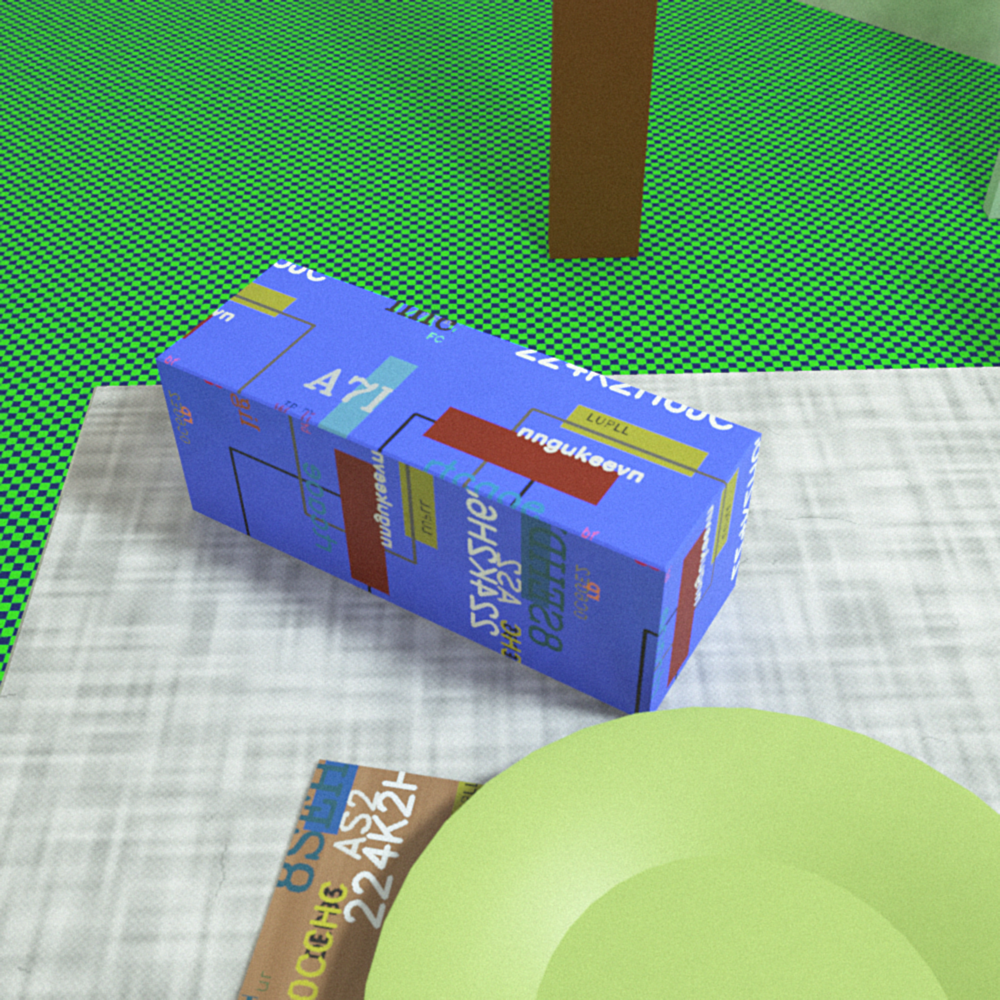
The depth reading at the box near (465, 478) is 39cm.
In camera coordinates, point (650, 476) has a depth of 39cm.
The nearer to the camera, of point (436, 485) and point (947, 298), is point (436, 485).
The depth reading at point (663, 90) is 264cm.
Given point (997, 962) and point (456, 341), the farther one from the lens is point (456, 341).
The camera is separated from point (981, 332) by 206cm.
